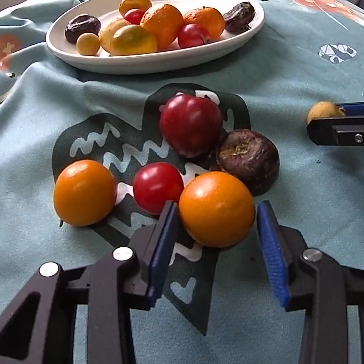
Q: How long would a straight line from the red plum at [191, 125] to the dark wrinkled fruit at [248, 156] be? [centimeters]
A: about 3.8 centimeters
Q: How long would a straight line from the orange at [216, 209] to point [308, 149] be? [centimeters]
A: about 10.0 centimeters
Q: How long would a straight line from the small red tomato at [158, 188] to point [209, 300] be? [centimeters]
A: about 6.3 centimeters
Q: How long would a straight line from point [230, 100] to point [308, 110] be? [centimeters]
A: about 6.0 centimeters
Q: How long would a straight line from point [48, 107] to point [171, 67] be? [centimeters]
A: about 11.4 centimeters
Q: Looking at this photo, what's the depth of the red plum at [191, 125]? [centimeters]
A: about 14.3 centimeters
